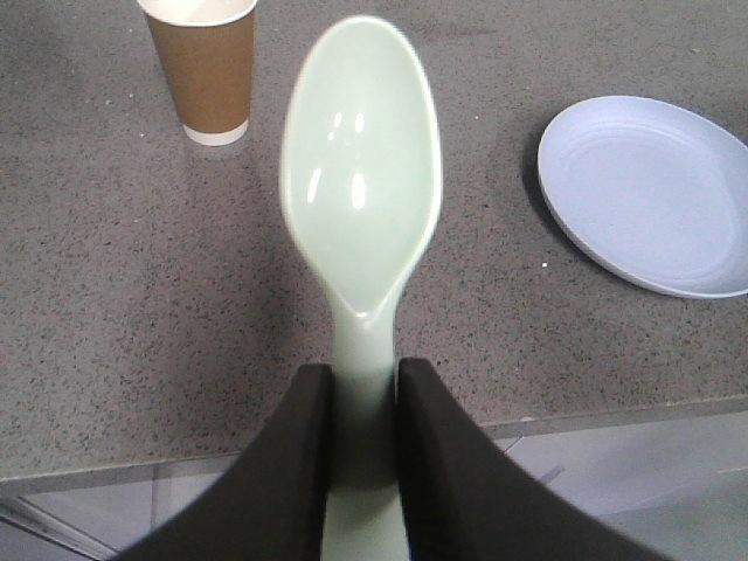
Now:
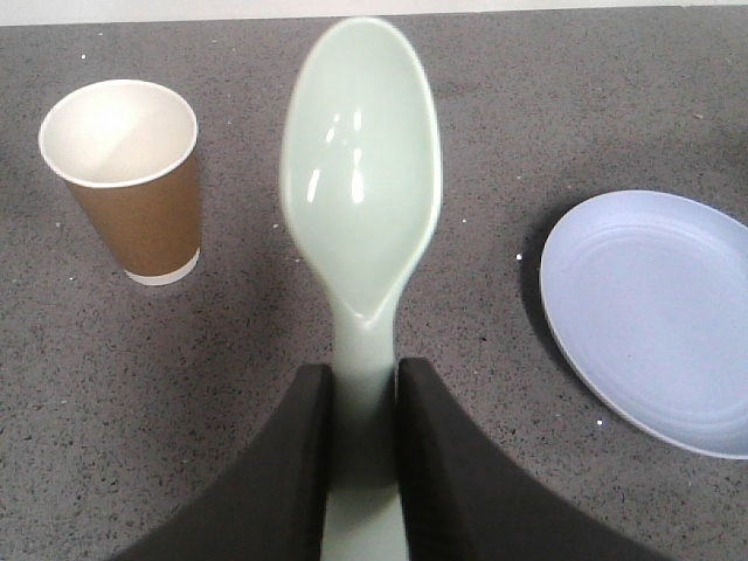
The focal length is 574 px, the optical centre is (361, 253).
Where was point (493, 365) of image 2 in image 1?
[493, 225]
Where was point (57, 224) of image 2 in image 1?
[130, 95]
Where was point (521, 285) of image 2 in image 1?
[523, 169]
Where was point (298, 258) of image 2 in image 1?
hidden
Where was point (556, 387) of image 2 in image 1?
[546, 245]
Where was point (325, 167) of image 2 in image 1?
moved
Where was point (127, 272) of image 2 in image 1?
[188, 130]
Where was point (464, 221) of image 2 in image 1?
[476, 118]
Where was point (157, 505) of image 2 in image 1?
[209, 298]
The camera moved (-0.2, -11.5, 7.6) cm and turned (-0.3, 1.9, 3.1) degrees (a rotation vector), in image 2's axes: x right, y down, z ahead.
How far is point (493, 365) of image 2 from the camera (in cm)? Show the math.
Match in image 1: (493, 225)
Lens distortion: small
Corrected for the turn = (493, 225) rotated by (0.3, -1.9, -3.1) degrees = (471, 216)
Parallax in y = 216 - 365 = -149 px
Pixels from centre = 216 - 253 = -37 px
Depth = (focal length · move down - pixels from centre · move ahead) / parallax = (574 · (-11.5) - (-37) · 7.6) / (-149) = (-6601 - (-281.2)) / (-149) = -6319.8 / (-149) = 42.4 cm
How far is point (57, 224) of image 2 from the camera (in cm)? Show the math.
Match in image 1: (130, 95)
Lens distortion: small
Corrected for the turn = (130, 95) rotated by (0.3, -1.9, -3.1) degrees = (99, 103)
Parallax in y = 103 - 224 = -121 px
Pixels from centre = 103 - 253 = -150 px
Depth = (focal length · move down - pixels from centre · move ahead) / parallax = (574 · (-11.5) - (-150) · 7.6) / (-121) = (-6601 - (-1140)) / (-121) = -5461 / (-121) = 45.1 cm
